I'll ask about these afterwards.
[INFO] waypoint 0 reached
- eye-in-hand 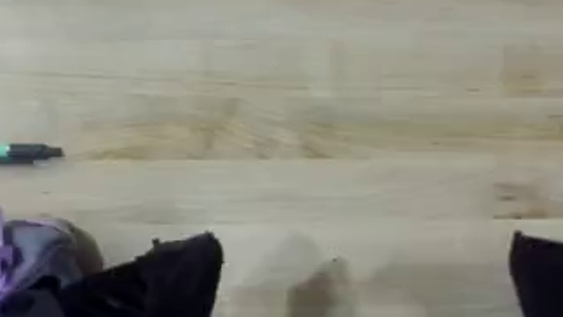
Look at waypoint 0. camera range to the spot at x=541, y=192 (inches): 17.1
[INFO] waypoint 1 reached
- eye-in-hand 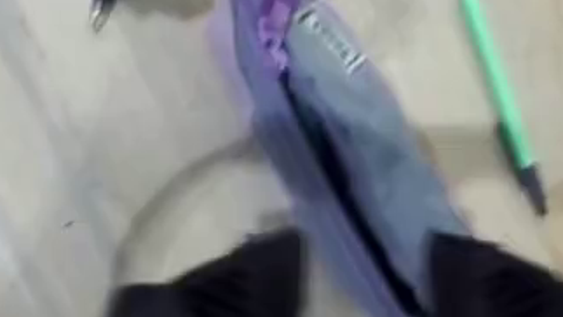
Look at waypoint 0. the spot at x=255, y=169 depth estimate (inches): 18.0
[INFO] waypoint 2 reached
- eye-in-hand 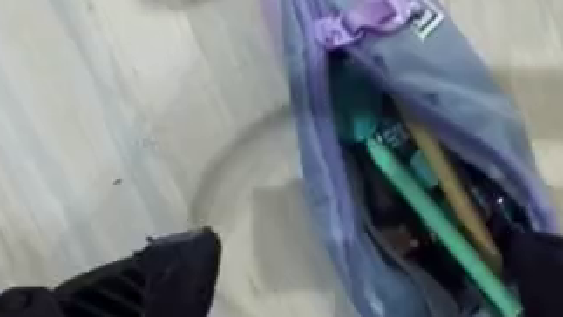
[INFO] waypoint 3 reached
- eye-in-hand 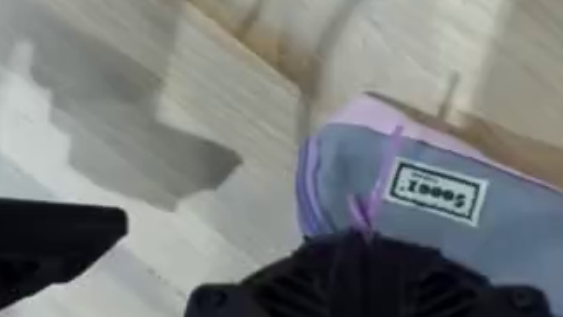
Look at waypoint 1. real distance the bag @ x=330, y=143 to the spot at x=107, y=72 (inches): 6.3
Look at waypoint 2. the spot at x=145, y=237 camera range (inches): 15.1
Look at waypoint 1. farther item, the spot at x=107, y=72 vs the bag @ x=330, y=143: spot at x=107, y=72
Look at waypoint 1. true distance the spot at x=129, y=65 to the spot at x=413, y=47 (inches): 6.5
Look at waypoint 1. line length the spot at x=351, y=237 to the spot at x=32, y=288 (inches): 8.2
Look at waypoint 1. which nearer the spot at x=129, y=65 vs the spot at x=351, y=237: spot at x=351, y=237
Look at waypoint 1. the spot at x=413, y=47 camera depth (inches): 14.9
